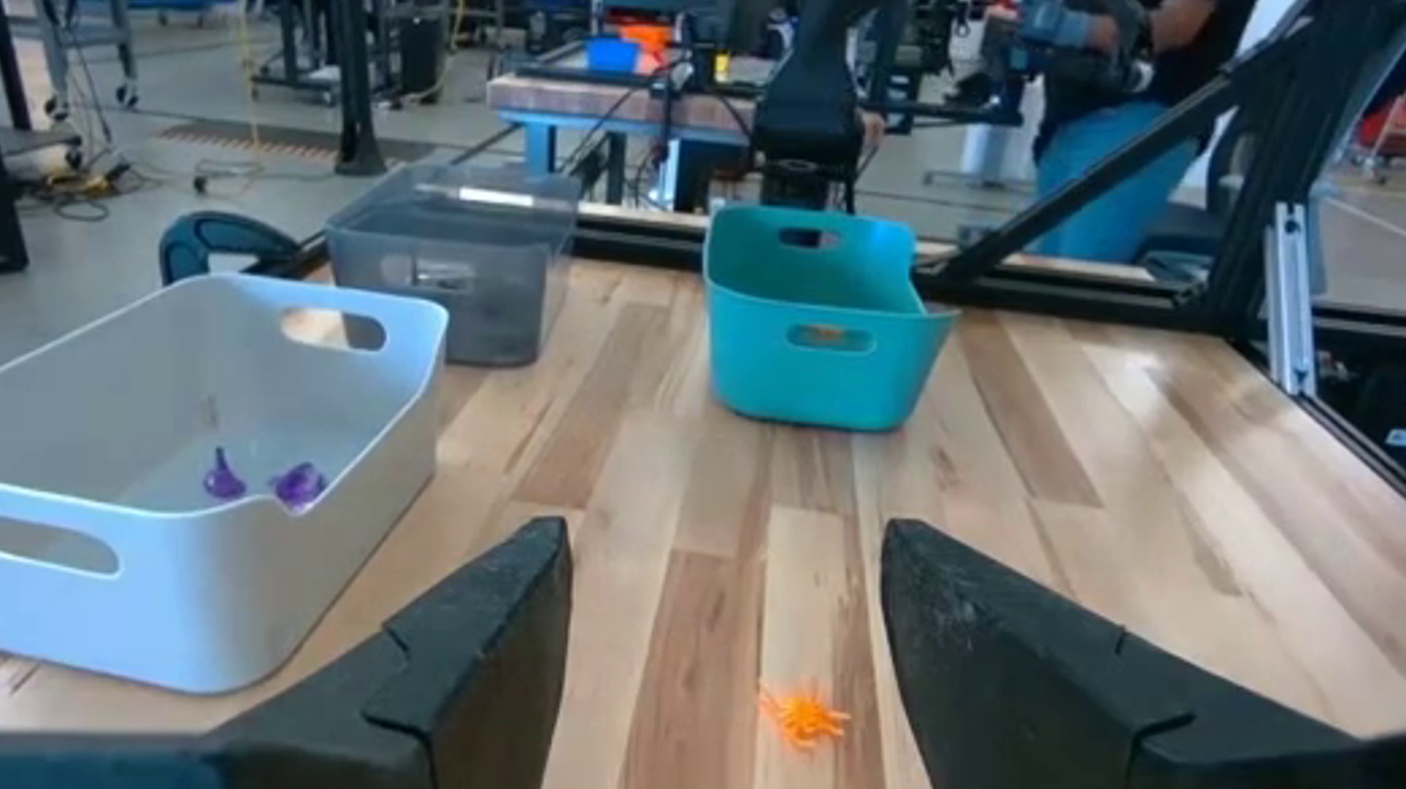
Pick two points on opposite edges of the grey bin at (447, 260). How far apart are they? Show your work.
True span ≈ 14.3 cm
Opposite edges: (333, 219), (549, 280)
Span in the image = sqrt((549 - 333)^2 + (280 - 219)^2) = 224 px
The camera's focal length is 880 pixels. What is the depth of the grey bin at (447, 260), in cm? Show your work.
Depth = focal length * true span / span in the image = 880 * 14.3 / 224 = 56.2 cm
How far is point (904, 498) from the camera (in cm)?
45.7
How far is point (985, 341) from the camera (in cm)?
66.6
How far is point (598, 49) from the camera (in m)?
2.120
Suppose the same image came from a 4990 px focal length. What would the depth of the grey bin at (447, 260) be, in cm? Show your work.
Depth = focal length * true span / span in the image = 4990 * 14.3 / 224 = 318.6 cm
